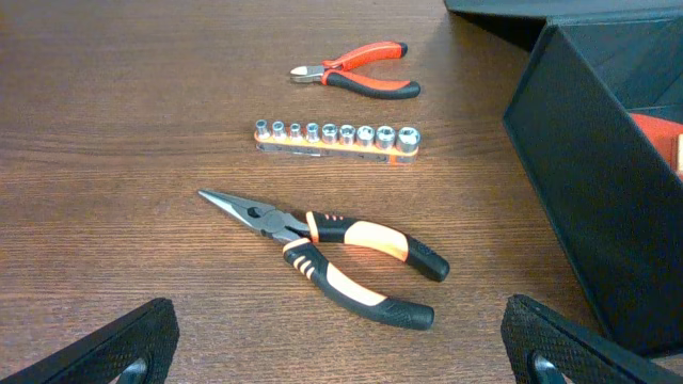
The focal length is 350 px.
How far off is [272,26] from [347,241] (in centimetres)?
26.1

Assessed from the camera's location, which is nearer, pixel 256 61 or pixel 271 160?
pixel 271 160

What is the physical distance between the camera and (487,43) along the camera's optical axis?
1.113 ft

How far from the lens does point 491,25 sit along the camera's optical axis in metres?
0.355

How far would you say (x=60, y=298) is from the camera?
0.204 metres

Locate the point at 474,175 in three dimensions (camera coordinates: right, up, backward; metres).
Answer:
(0.096, 0.013, -0.251)

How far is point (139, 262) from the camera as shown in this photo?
0.216m

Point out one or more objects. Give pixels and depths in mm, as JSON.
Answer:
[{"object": "container wall", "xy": [598, 182], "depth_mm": 184}, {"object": "pliers", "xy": [311, 262], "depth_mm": 198}]

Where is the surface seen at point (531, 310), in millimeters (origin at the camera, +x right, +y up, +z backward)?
(45, -28, -83)

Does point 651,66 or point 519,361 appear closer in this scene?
point 519,361

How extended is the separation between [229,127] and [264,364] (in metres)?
0.180

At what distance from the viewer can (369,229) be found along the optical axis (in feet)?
0.685

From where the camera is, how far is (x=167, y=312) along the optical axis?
91mm

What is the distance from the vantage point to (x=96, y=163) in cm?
26.0

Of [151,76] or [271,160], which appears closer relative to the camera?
[271,160]

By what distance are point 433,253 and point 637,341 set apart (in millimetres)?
104

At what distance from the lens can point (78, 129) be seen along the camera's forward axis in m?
0.279

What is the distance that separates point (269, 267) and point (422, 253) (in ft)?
0.304
